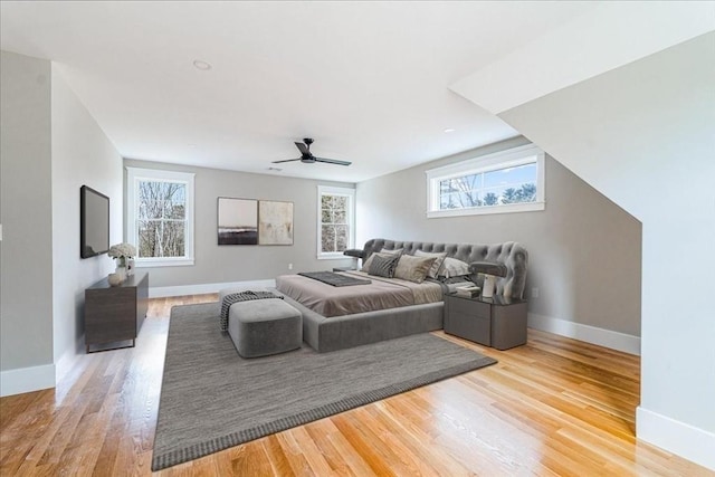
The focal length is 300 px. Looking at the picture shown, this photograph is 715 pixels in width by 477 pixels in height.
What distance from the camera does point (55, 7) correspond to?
6.06 feet

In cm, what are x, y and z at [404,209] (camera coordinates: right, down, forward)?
(98, -60, 630)

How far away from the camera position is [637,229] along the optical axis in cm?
305

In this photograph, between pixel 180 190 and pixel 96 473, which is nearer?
pixel 96 473

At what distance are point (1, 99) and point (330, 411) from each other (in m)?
3.33

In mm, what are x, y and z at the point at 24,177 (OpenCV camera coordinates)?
(-2561, -472, 2338)

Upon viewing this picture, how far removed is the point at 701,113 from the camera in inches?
61.6

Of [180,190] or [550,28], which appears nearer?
[550,28]

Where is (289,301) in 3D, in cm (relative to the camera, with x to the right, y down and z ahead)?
(-86, 80, 389)

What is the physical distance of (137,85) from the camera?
2820 mm

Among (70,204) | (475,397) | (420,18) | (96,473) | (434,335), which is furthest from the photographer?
(434,335)

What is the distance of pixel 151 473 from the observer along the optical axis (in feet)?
4.91

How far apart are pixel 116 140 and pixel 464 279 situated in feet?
17.9

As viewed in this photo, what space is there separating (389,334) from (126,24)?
11.3 ft

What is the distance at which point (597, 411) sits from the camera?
81.8 inches

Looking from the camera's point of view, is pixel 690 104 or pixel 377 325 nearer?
pixel 690 104

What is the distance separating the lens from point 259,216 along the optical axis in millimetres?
6758

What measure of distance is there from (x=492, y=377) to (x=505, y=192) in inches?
109

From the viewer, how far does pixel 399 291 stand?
371cm

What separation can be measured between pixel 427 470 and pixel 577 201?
336 cm

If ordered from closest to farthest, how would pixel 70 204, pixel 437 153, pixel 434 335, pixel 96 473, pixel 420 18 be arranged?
pixel 96 473 < pixel 420 18 < pixel 70 204 < pixel 434 335 < pixel 437 153

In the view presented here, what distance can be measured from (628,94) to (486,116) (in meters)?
1.73

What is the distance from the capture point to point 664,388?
1729mm
